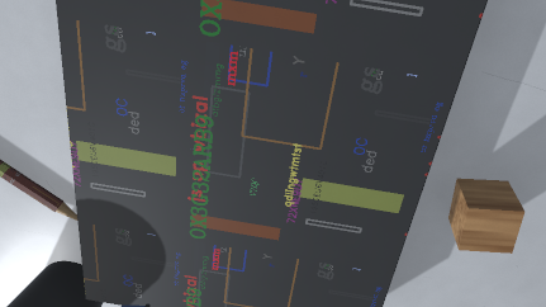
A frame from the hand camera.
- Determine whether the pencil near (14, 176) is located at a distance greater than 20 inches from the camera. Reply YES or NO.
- NO
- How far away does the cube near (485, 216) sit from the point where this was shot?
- 10.4 inches
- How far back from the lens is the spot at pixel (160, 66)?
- 9.2 inches
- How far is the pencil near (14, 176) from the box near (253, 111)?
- 6.9 inches
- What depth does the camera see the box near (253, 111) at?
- 9.5 inches
